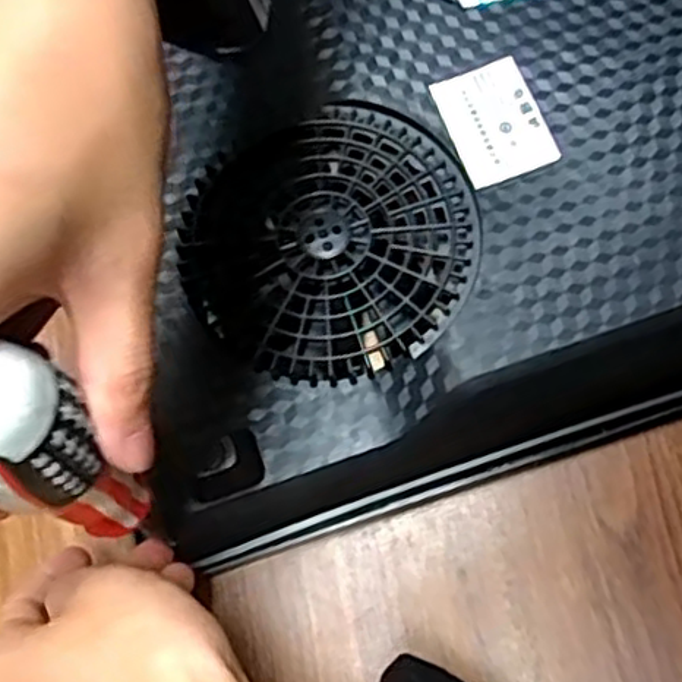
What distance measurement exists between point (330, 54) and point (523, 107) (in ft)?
0.299

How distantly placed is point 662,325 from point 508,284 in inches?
2.54

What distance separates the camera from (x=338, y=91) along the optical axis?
0.395 m

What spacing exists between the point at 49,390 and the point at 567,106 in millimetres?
269

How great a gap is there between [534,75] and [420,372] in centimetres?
14.6

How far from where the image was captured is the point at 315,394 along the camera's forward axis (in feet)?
1.189

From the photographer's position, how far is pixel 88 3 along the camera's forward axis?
0.192m

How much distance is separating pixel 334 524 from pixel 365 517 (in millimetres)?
14

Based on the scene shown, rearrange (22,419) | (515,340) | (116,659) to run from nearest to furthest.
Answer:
(22,419), (116,659), (515,340)

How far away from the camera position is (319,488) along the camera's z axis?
0.363m

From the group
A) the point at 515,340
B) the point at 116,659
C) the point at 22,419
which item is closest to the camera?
the point at 22,419

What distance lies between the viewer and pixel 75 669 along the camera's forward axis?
9.48 inches

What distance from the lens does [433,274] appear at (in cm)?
36.4

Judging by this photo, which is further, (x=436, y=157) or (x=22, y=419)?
(x=436, y=157)

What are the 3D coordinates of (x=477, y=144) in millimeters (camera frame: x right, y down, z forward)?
(60, -86, 380)

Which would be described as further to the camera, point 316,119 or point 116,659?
point 316,119

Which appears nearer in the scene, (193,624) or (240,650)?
(193,624)

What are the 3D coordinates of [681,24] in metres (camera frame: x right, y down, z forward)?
(0.154, -0.143, 0.388)

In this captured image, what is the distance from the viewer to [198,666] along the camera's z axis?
0.237 meters

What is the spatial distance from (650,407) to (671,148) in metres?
0.113

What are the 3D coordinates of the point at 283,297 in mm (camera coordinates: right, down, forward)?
(-23, -18, 364)

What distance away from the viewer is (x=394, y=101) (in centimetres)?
39.0

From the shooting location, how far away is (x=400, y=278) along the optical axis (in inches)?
14.29
